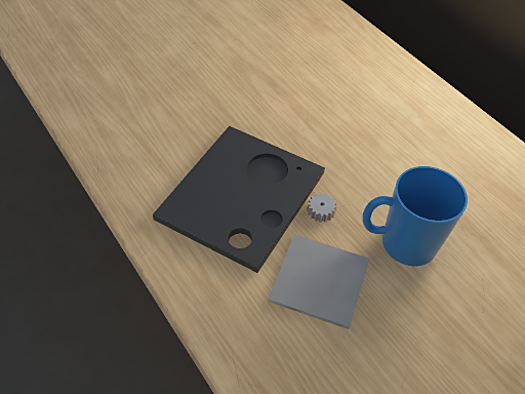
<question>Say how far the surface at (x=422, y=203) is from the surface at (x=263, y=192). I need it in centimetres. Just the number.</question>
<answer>19.8</answer>
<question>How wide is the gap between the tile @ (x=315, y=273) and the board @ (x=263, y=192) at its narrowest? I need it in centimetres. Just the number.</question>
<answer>1.3</answer>
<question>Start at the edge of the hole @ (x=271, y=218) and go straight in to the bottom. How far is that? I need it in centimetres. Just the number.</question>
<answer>0.6</answer>
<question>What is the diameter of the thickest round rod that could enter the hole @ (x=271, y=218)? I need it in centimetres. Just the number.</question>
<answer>2.7</answer>
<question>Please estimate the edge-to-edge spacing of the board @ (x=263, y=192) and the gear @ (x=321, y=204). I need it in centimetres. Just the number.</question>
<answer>0.6</answer>
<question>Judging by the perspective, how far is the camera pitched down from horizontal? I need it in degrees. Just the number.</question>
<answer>52</answer>
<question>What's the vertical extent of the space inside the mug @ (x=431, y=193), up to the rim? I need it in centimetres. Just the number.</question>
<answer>9.5</answer>
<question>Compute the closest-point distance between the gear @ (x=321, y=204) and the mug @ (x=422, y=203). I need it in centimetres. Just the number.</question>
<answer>4.6</answer>
